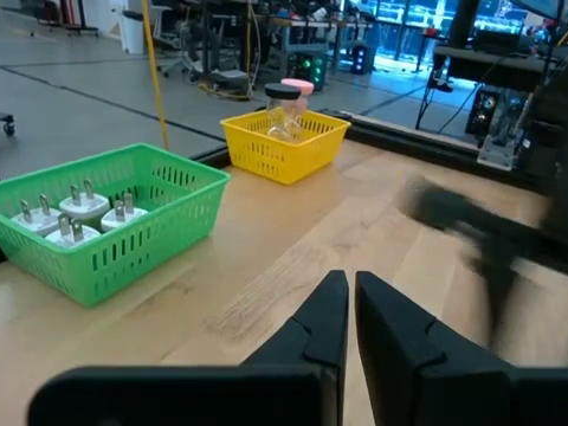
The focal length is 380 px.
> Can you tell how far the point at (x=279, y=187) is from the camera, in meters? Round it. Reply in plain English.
The point at (x=279, y=187) sits 0.46 m from the camera.
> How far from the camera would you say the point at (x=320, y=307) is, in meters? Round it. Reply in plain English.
The distance from the camera to the point at (x=320, y=307) is 0.08 m.
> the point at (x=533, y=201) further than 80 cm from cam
no
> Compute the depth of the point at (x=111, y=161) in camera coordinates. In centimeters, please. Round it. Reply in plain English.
The camera sees the point at (x=111, y=161) at a depth of 35 cm.
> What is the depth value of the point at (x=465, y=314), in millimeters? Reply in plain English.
From the lens, the point at (x=465, y=314) is about 287 mm away.
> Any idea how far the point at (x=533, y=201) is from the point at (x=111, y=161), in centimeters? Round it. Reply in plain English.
Going straight from the point at (x=533, y=201) to the point at (x=111, y=161) covers 51 cm.
